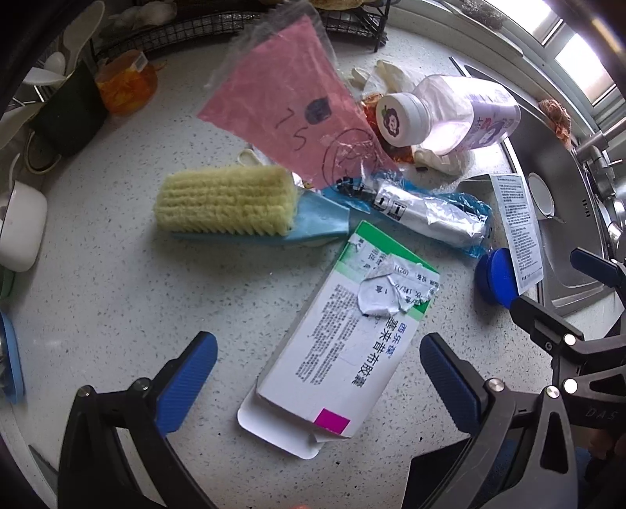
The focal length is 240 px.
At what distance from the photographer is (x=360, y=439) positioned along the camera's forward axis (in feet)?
0.401

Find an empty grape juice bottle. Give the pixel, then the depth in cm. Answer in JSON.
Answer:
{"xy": [458, 114], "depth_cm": 11.4}

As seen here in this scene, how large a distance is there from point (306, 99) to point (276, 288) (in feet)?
0.330

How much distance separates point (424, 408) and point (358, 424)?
6.1 centimetres

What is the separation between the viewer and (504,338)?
0.483 ft

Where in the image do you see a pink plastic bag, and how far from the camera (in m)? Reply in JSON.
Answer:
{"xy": [290, 106], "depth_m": 0.078}

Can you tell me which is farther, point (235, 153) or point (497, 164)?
point (497, 164)

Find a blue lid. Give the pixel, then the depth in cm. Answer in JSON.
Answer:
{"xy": [495, 276], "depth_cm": 13.7}

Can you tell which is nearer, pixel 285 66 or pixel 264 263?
pixel 285 66

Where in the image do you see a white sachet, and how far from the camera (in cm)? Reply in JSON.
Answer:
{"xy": [517, 227], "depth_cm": 13.9}

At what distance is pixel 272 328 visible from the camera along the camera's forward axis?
0.132m

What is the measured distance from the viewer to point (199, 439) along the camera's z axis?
0.110 meters

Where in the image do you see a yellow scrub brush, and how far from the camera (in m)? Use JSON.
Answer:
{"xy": [227, 204], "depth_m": 0.112}

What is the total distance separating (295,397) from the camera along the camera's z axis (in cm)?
10.2

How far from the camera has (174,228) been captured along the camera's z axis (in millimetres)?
119

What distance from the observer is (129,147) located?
0.143 metres

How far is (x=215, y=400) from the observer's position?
0.388 feet

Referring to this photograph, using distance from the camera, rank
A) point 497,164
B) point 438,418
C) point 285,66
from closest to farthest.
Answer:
point 285,66, point 438,418, point 497,164

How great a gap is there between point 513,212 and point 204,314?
240mm

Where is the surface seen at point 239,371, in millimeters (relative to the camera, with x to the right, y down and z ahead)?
(-45, 65, 124)

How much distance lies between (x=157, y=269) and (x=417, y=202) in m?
0.170

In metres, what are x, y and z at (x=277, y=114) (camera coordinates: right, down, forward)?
(-0.015, -0.057, 0.079)
